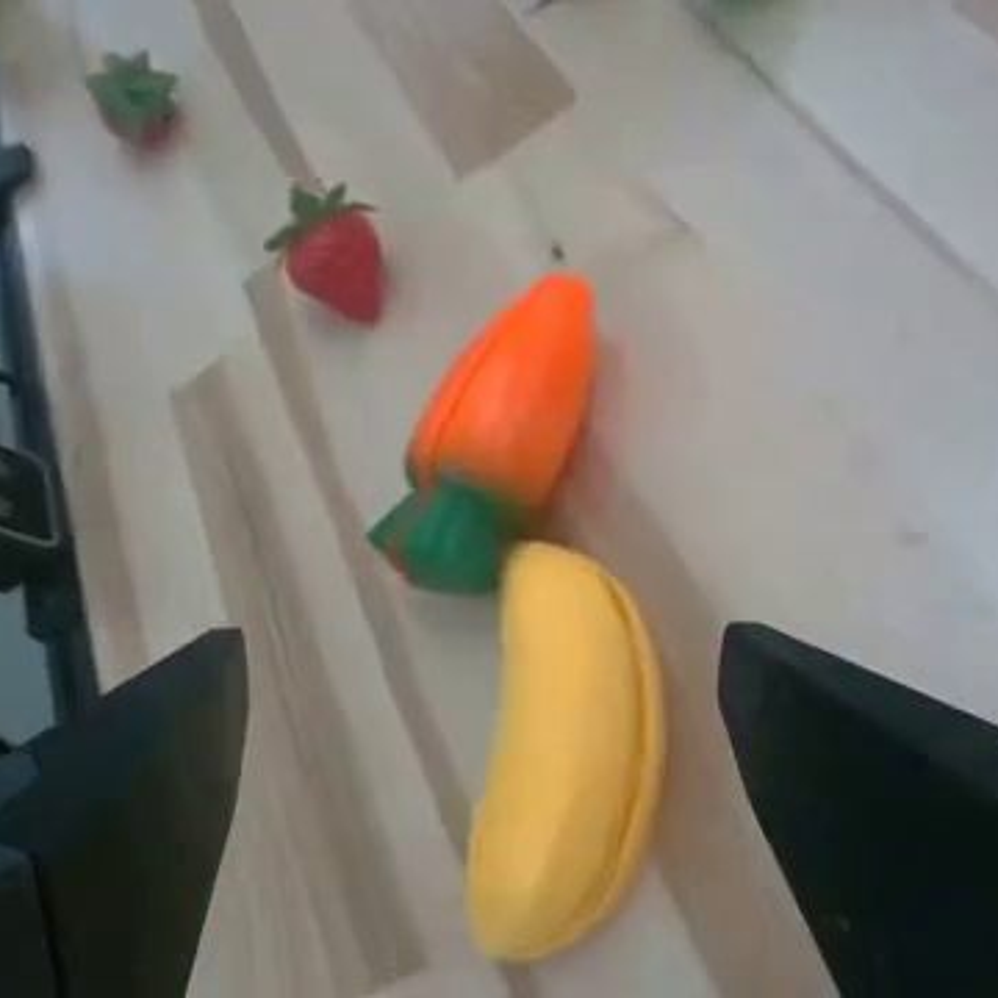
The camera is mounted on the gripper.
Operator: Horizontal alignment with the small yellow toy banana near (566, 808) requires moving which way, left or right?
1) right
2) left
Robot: 1) right
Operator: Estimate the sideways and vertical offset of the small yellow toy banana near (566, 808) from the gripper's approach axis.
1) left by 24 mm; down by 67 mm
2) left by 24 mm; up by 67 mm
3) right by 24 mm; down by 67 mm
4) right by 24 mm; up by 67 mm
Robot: 3) right by 24 mm; down by 67 mm
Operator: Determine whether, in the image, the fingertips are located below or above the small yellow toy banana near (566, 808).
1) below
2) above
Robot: 2) above
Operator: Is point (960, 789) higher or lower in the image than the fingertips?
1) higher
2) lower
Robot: 2) lower
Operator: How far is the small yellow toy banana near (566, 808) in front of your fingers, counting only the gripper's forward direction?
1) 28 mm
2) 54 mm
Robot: 2) 54 mm
